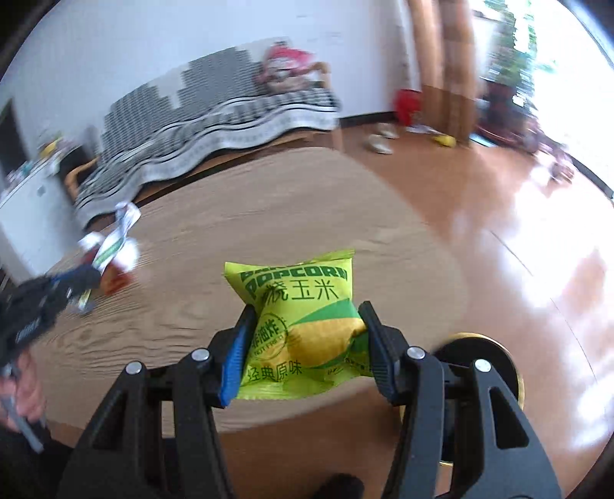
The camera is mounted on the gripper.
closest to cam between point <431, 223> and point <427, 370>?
point <427, 370>
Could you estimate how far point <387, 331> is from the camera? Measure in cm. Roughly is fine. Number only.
9
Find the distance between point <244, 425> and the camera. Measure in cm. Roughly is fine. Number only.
16
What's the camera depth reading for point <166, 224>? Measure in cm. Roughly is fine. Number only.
41
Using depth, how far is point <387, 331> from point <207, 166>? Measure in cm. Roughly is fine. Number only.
120
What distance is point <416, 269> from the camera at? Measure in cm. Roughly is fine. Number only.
24
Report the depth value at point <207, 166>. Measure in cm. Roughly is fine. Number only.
105
